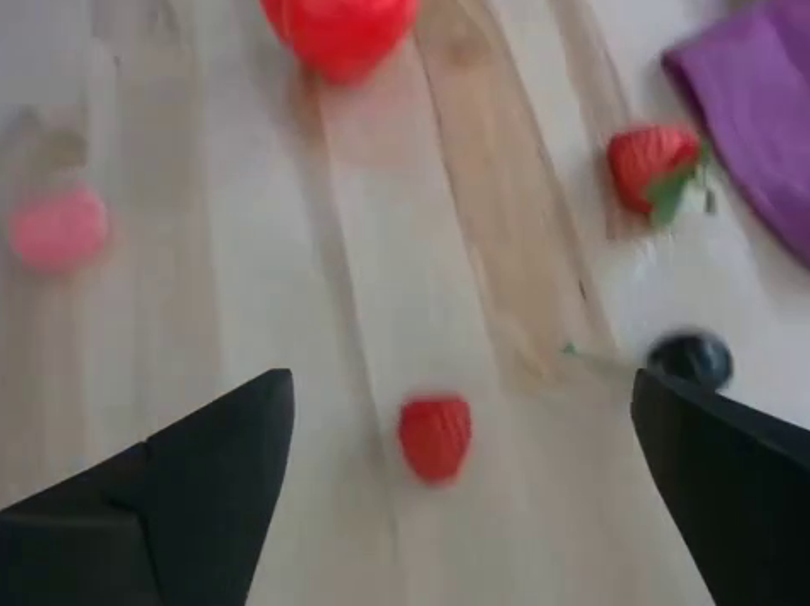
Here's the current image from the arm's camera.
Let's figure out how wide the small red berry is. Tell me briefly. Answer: I'd say 0.022 metres.
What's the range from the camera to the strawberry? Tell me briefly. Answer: Somewhere near 0.198 metres.
